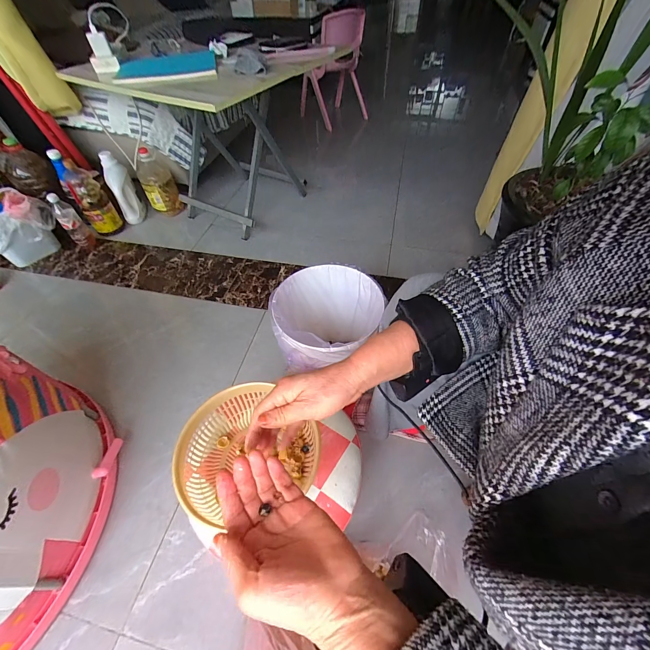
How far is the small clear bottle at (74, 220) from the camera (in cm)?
118.5
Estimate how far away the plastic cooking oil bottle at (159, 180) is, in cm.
134.2
